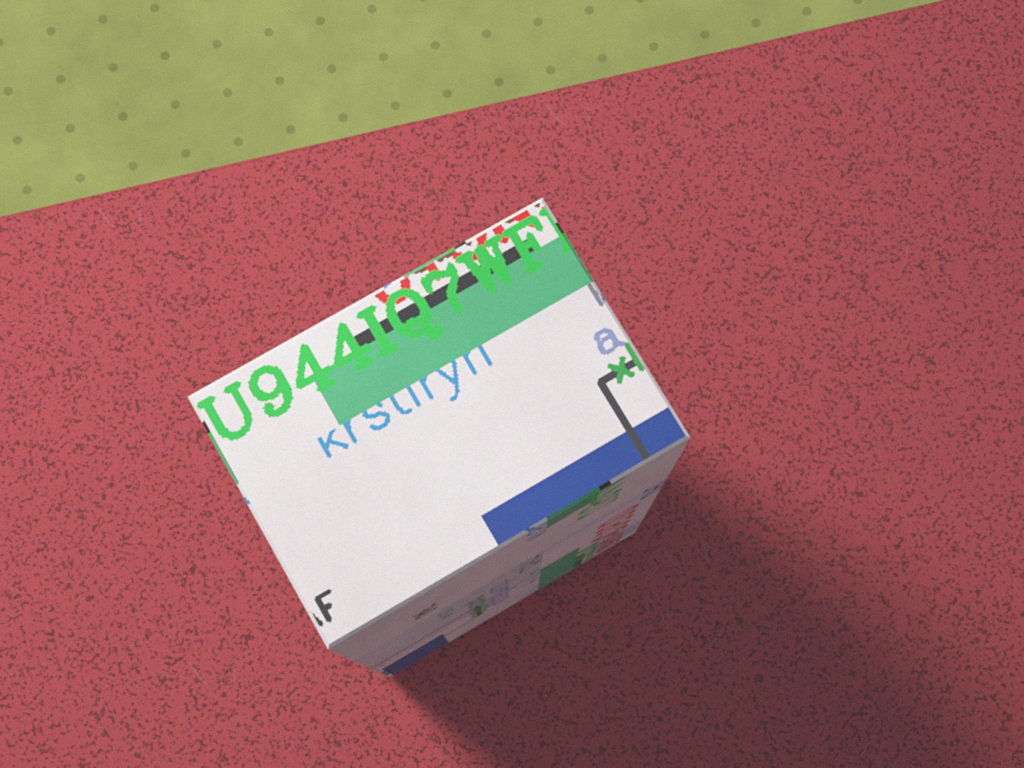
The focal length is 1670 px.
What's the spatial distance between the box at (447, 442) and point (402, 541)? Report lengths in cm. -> About 2.4 centimetres
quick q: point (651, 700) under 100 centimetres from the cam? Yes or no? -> Yes
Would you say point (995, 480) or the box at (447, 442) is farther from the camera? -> Point (995, 480)
